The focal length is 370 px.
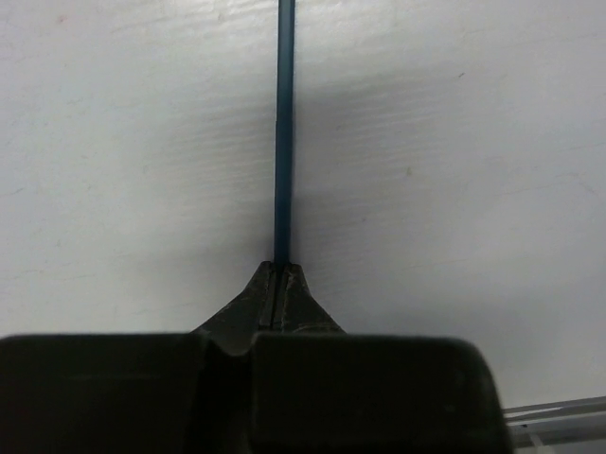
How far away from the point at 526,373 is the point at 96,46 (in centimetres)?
22.4

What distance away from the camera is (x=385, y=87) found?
0.122m

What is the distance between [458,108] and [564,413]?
172 millimetres

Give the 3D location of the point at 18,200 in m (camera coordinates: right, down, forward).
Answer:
(-0.105, -0.012, 0.139)

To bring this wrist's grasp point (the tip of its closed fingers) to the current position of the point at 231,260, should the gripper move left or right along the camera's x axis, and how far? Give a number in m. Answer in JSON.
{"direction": "left", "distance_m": 0.021}

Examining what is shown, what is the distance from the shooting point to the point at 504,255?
0.149 metres

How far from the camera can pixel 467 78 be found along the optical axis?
0.394ft

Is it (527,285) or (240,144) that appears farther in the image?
(527,285)

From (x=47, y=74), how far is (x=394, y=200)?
0.412ft

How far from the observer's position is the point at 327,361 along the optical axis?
0.033m

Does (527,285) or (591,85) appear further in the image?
(527,285)

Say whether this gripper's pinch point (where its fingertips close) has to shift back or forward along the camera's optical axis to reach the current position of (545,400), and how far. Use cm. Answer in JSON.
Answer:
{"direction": "forward", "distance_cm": 3.6}

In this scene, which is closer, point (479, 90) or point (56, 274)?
point (479, 90)

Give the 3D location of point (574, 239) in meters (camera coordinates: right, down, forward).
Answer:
(0.110, 0.004, 0.146)

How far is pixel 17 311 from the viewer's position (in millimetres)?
163

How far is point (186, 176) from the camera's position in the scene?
135mm

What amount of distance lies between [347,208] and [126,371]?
0.115m

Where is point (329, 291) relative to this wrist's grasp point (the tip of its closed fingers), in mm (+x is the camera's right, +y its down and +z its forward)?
(20, 9, 7)

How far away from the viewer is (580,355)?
17.2 cm

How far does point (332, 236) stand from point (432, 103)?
5.9 centimetres

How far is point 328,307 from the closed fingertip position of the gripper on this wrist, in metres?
0.028

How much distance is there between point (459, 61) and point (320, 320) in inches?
3.69

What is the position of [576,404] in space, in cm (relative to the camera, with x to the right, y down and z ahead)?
(14.2, 8.8, 18.6)

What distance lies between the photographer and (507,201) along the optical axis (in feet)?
0.456

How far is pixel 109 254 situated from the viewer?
149 mm
